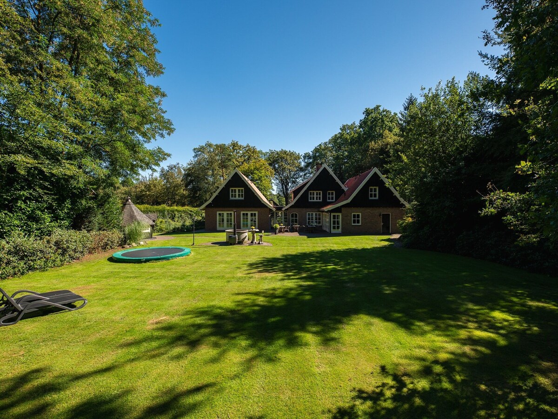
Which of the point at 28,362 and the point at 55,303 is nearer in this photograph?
the point at 28,362

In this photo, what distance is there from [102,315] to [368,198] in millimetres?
25303

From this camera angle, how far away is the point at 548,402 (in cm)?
287

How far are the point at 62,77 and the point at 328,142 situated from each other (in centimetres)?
5154

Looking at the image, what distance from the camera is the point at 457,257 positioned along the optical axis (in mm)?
12961

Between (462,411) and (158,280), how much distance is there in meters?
8.27

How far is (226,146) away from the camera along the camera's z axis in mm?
49750

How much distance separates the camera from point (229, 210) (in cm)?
2877

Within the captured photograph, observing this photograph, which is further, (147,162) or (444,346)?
(147,162)

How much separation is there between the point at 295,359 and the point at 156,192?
2108 inches

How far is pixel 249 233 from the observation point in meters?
19.4

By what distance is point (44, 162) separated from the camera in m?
10.2

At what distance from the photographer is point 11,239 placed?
890 cm

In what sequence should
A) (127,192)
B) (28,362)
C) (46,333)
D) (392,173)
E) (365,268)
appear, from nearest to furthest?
(28,362) → (46,333) → (365,268) → (392,173) → (127,192)

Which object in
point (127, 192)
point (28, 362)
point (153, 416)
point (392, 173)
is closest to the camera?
point (153, 416)

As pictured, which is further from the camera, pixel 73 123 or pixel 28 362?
pixel 73 123

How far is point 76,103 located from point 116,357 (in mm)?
12977

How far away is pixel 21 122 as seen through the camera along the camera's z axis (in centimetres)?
955

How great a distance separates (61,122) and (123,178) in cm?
615

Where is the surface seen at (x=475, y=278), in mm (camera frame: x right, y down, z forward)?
(6926, 2412, 8594)

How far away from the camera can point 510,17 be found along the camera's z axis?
4.43 meters

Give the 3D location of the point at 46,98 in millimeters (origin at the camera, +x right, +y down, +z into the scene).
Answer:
(-9488, -4502, 9961)

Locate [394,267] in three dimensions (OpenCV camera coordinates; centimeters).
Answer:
(472, 239, 1002)
